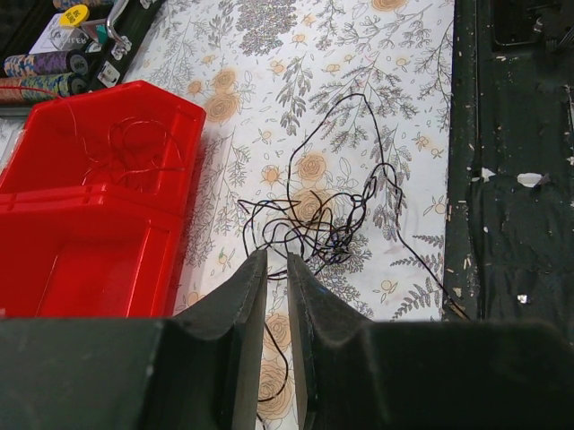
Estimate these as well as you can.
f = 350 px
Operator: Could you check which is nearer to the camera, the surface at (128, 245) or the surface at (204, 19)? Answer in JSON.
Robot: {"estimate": "surface at (128, 245)"}
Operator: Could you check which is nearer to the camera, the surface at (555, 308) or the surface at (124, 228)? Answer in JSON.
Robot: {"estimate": "surface at (555, 308)"}
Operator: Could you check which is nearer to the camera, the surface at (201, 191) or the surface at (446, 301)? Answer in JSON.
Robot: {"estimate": "surface at (446, 301)"}
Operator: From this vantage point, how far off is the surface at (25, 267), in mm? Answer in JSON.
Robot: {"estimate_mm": 340}
